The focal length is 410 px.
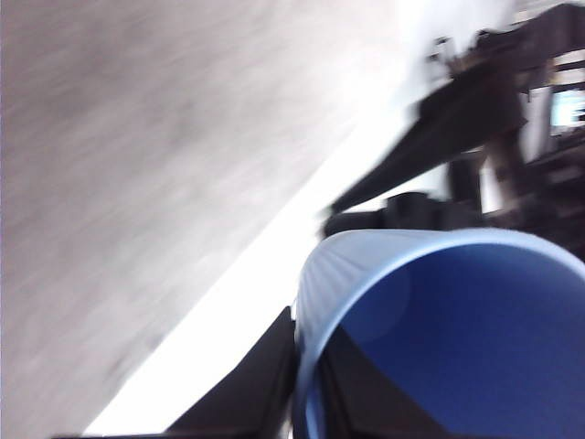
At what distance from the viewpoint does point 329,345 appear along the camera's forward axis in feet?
0.324

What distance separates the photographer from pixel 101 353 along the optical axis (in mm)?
248

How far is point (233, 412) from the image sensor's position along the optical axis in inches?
2.90

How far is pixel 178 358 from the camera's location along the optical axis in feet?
0.971

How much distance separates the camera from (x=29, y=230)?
216mm

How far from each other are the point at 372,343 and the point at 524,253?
0.080 m

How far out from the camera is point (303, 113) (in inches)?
17.29

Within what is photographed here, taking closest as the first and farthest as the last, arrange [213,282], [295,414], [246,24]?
[295,414] → [213,282] → [246,24]

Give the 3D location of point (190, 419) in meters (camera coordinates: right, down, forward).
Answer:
(-0.020, 0.034, 0.072)

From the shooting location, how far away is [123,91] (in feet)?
0.860

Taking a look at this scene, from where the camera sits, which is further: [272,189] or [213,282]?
[272,189]

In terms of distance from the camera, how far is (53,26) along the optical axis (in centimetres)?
22.6

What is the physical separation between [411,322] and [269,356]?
0.095 metres

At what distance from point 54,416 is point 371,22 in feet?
1.905

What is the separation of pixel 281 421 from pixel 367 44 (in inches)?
22.87

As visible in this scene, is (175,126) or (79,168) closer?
(79,168)

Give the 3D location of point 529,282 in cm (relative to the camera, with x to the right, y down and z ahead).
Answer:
(6.6, 1.8, 12.2)

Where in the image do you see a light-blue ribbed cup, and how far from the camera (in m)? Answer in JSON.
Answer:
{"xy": [438, 337], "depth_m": 0.157}
